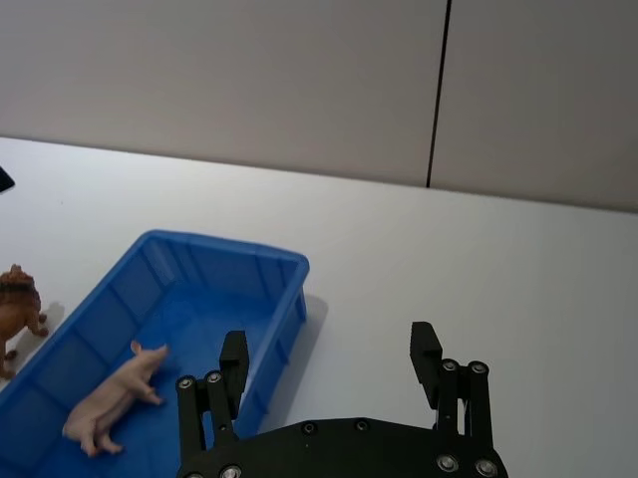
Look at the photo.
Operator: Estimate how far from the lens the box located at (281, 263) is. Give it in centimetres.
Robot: Approximately 35.6 cm.
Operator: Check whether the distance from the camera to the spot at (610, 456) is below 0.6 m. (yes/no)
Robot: Yes.
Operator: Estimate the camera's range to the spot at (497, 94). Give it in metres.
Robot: Approximately 0.424 m.
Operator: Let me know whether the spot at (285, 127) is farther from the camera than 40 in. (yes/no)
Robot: No.
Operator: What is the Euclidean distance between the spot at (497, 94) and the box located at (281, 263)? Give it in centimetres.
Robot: Approximately 29.9 cm.
